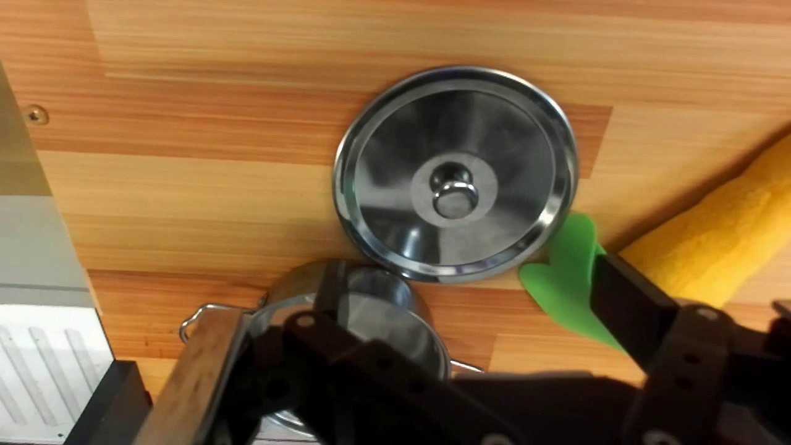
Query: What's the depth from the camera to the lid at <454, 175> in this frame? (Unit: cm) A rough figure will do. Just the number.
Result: 18
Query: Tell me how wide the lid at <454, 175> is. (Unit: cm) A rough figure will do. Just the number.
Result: 10
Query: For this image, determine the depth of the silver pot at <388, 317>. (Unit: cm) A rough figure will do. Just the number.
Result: 20
